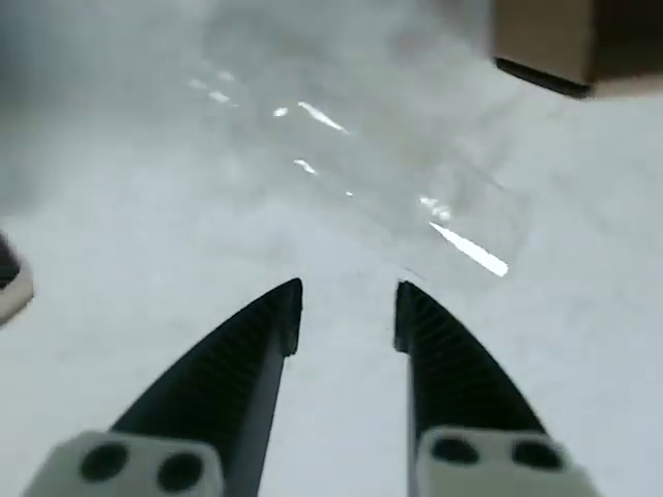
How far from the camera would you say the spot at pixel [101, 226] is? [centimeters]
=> 18.8 cm.
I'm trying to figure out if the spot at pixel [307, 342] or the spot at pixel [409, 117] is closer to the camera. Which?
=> The spot at pixel [409, 117].
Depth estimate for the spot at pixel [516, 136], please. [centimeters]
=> 18.6 cm.
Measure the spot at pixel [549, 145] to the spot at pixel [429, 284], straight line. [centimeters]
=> 7.7 cm.
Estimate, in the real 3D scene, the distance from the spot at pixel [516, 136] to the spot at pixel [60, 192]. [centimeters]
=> 18.0 cm.
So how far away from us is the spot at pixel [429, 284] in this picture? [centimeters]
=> 21.4 cm.
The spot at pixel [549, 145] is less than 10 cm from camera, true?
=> No.
